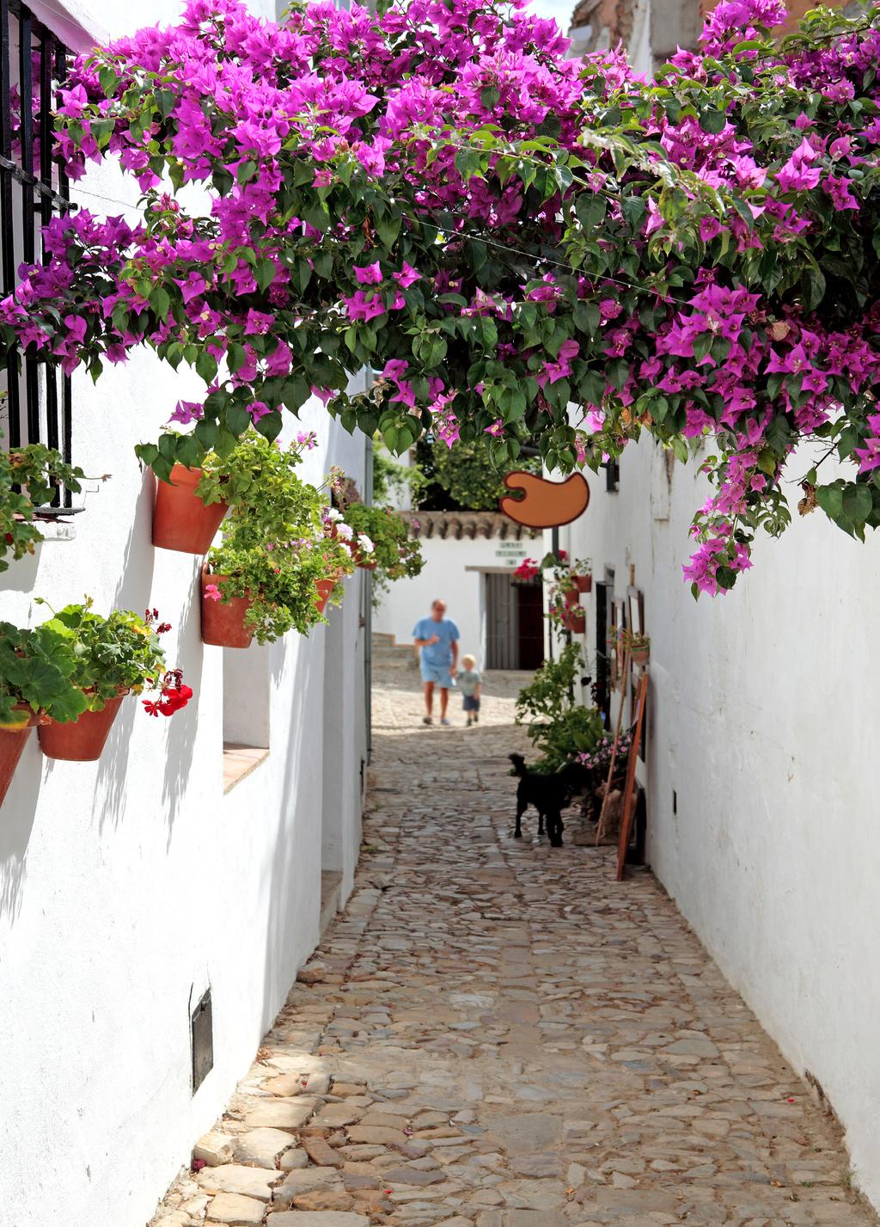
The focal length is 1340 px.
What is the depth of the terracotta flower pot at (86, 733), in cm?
304.3
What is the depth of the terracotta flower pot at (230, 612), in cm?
483.6
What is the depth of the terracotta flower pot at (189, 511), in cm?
415.6
